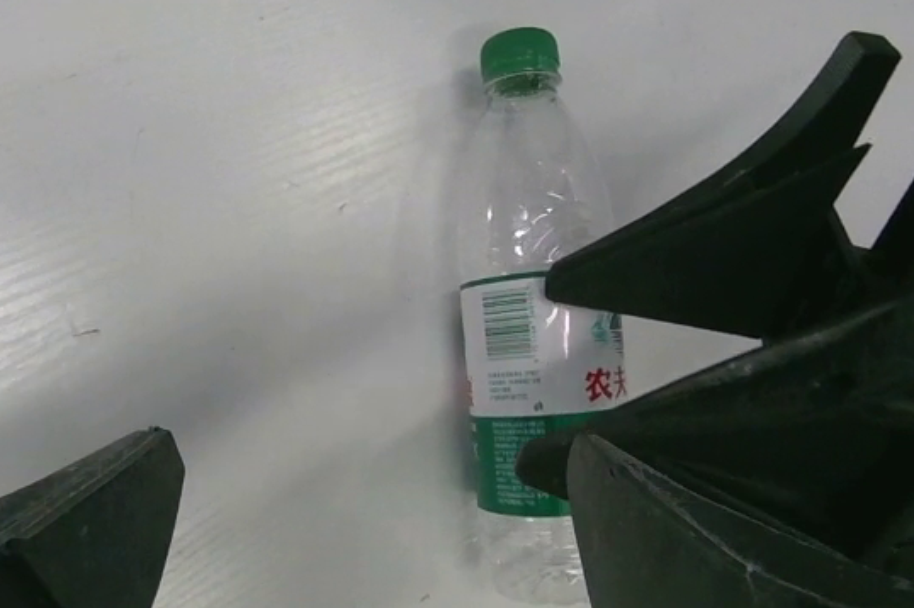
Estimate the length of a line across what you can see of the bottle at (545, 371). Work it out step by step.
Real span ≈ 23.4 cm
Opposite edges: (518, 30), (564, 603)
Span in pixels = √((564 − 518)² + (603 − 30)²) = 575 px
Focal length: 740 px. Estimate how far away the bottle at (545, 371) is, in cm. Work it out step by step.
Distance from the camera = focal length × real span / span in pixels = 740 × 23.4 / 575 = 30.1 cm
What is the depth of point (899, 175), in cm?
49.5
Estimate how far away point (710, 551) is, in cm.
8.5
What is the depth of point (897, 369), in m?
0.143
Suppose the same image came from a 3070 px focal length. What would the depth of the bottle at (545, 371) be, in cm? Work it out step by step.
Distance from the camera = focal length × real span / span in pixels = 3070 × 23.4 / 575 = 124.9 cm
